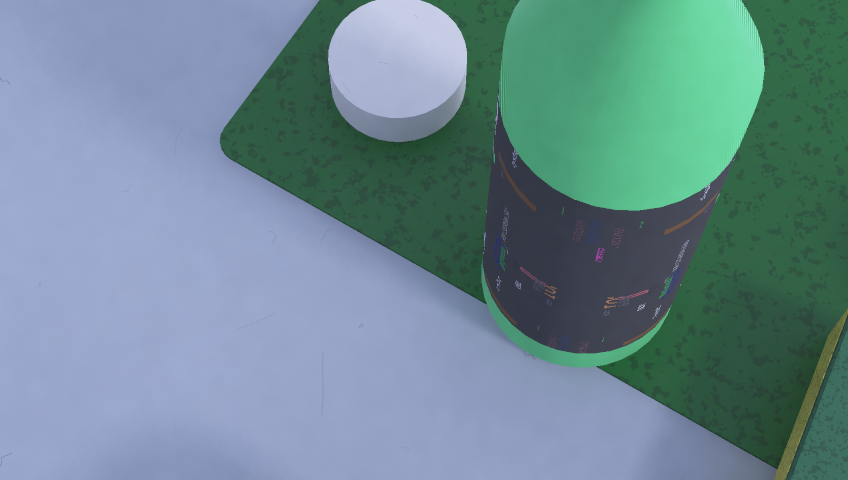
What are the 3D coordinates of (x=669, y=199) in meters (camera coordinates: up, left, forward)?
(0.011, -0.066, 0.407)

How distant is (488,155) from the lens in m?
0.565

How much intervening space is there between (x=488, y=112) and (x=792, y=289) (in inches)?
5.08

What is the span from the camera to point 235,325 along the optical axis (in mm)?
540

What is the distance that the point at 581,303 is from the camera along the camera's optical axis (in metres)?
0.476

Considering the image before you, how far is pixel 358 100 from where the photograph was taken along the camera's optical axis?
0.552 meters

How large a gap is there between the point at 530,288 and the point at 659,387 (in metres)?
0.076

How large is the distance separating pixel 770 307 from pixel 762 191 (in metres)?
0.046

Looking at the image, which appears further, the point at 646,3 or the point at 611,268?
the point at 611,268

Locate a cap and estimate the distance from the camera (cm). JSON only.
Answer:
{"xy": [397, 69], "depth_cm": 55.7}

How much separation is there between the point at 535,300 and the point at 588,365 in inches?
2.08

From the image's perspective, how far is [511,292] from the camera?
1.640 feet

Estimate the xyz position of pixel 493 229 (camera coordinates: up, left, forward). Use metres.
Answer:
(0.003, -0.022, 0.483)

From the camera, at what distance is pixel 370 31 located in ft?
1.848

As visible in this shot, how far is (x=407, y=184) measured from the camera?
0.560 metres

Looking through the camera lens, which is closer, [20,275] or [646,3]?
[646,3]

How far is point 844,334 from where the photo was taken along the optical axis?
49.7 centimetres
